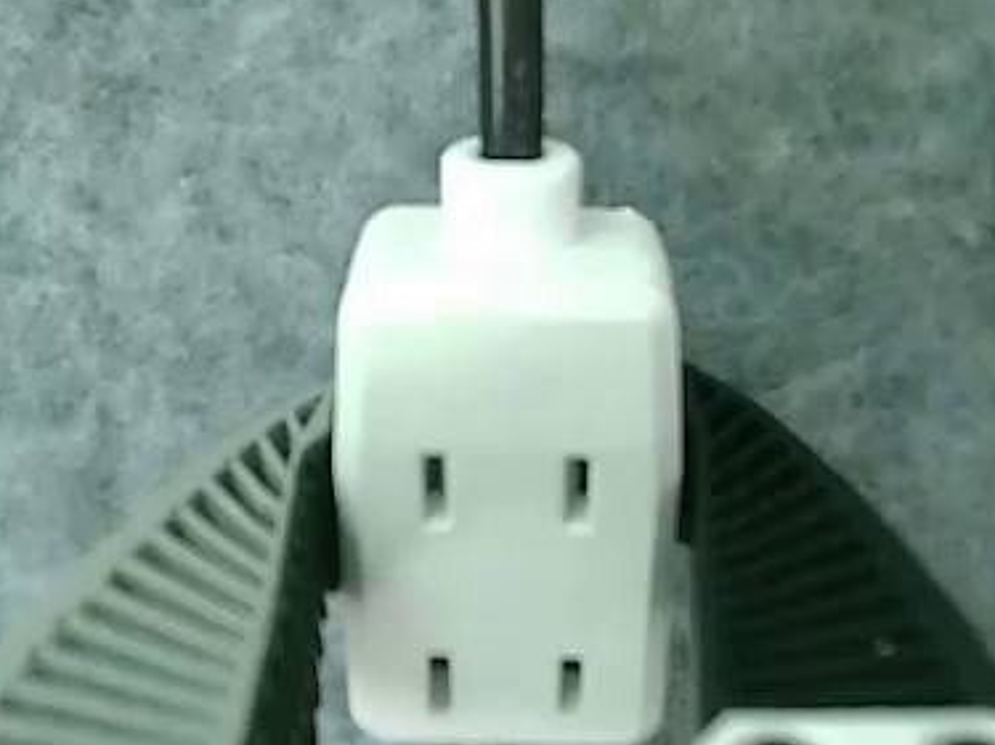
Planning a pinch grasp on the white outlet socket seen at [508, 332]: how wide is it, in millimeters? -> 30mm.
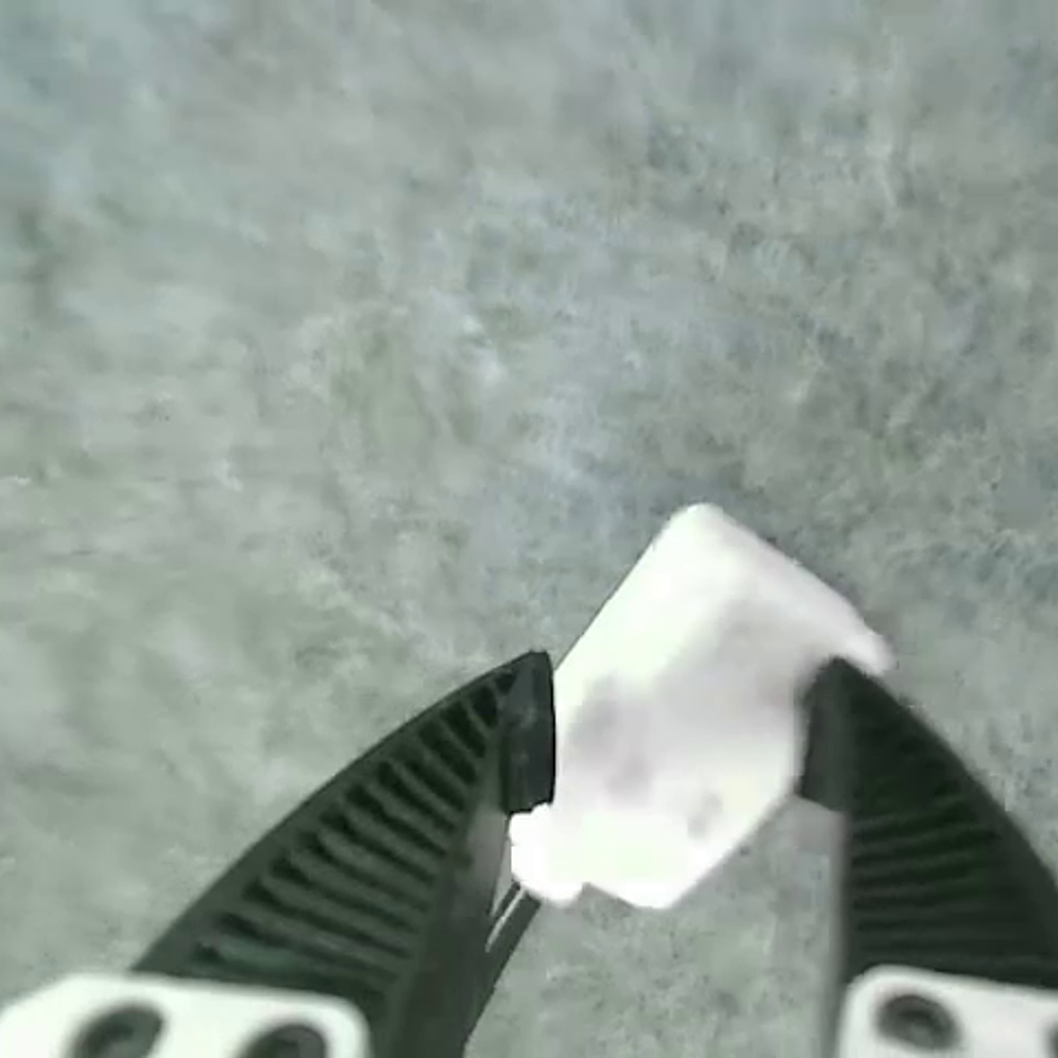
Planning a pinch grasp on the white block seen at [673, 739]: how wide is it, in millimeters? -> 37mm.
